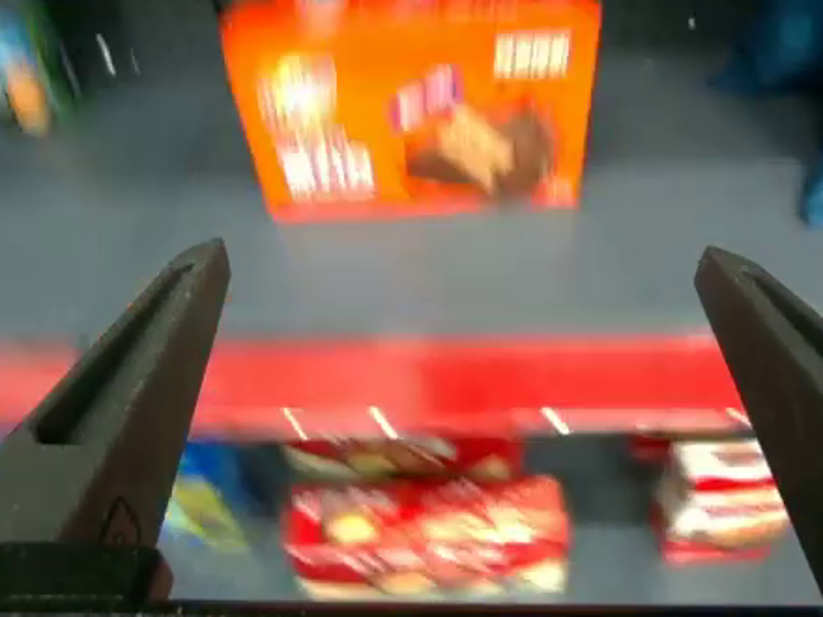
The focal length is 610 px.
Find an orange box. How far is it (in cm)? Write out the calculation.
Pixel: (416, 103)
Edges: (240, 110), (592, 91)
Size in pixels = sqrt((592 - 240)^2 + (110 - 91)^2) = 353 px
True size ≈ 16.7 cm
Depth = focal length * true size / size in pixels = 610 * 16.7 / 353 = 28.9 cm
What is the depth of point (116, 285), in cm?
30.5
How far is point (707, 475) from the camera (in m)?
0.482
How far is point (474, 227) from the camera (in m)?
0.312
